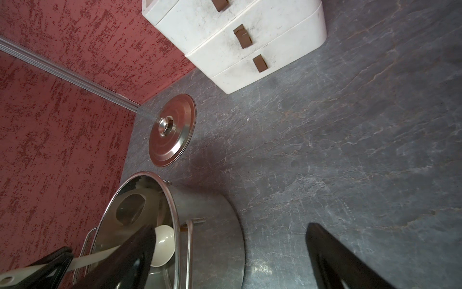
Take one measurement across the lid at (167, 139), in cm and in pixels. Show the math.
Physical size ≈ 26.0 cm
Edges: (154, 164), (191, 97)
Apparent size = √((191 − 154)² + (164 − 97)²) = 77 px
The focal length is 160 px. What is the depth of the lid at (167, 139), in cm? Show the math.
Distance = focal length × physical size ÷ apparent size = 160 × 26.0 ÷ 77 = 54.0 cm
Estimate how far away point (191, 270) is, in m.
0.175
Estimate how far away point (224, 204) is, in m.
0.336
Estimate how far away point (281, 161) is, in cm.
32.0
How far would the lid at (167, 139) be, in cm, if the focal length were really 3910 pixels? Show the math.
Distance = focal length × physical size ÷ apparent size = 3910 × 26.0 ÷ 77 = 1320.3 cm
